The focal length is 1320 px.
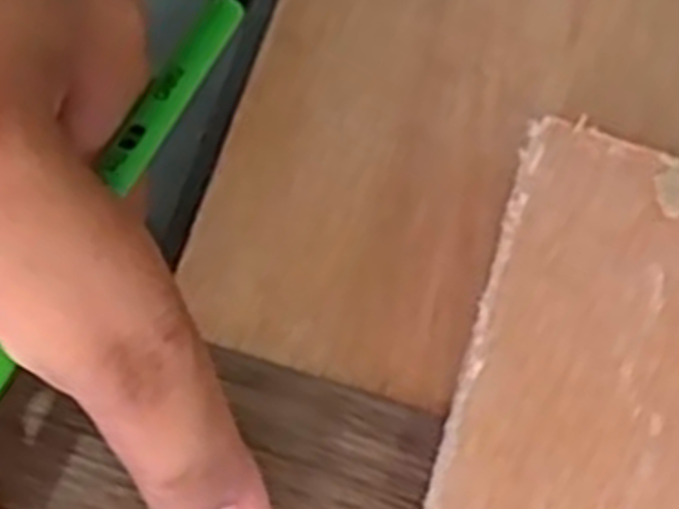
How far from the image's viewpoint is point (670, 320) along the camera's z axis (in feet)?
0.777

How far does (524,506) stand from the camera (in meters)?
0.220

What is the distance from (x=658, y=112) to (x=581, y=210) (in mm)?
47

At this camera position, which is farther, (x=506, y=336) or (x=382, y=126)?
(x=382, y=126)

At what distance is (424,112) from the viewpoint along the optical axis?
272 mm

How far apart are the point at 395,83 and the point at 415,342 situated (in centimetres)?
5.7

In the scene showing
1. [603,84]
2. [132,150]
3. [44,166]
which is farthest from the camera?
[603,84]

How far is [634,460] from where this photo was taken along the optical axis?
0.225 m

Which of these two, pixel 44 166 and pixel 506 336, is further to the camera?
pixel 506 336

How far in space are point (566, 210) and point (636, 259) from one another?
15 mm

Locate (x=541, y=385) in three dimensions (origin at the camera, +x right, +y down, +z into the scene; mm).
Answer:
(34, 22, 229)

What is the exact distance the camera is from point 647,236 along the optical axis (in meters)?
0.243

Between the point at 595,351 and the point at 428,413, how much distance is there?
0.033m

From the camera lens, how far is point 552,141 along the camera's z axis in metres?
0.249

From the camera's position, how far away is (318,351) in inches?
9.76

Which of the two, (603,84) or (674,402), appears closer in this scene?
(674,402)

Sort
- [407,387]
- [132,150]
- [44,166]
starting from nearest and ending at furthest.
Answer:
[44,166], [132,150], [407,387]

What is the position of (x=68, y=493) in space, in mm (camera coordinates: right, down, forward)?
(-48, 42, 228)

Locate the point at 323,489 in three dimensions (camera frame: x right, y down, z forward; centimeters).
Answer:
(-0.3, 4.2, 23.5)

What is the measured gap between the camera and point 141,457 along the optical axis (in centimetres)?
20.6

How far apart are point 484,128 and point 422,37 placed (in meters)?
0.024

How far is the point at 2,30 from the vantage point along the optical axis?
185 millimetres
